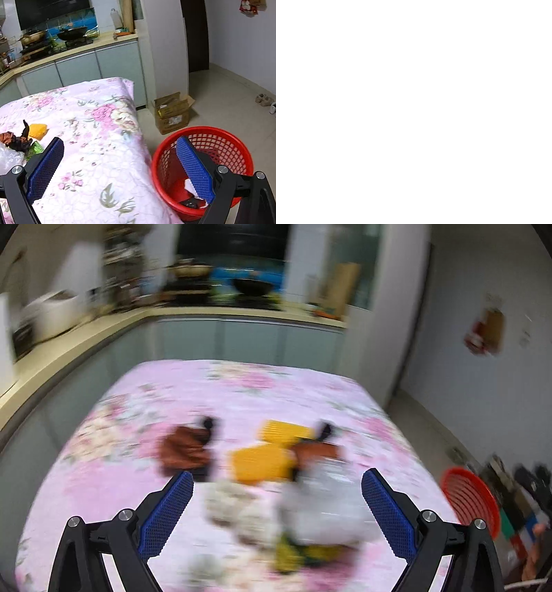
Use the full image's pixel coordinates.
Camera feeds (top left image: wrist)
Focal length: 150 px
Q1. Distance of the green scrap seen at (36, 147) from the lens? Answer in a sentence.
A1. It's about 10.7in away.

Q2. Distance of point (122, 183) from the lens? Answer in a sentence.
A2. It's about 9.0in away.

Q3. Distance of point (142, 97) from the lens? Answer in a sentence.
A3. It's about 60.5in away.

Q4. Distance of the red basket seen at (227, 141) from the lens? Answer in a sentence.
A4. It's about 11.8in away.

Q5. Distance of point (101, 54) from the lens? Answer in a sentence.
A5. It's about 46.8in away.

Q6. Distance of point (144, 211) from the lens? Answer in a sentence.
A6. It's about 7.4in away.

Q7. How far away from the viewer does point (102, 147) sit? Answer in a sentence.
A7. I'd estimate 11.9in.

